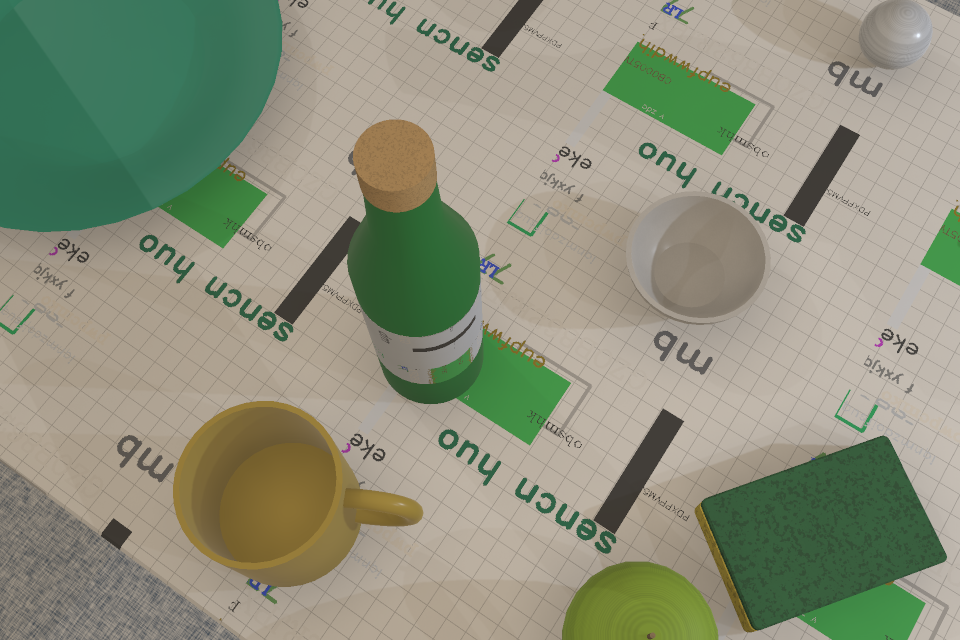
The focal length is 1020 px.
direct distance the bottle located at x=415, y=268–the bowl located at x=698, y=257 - 238 mm
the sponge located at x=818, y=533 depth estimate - 527 mm
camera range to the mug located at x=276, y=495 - 560 mm
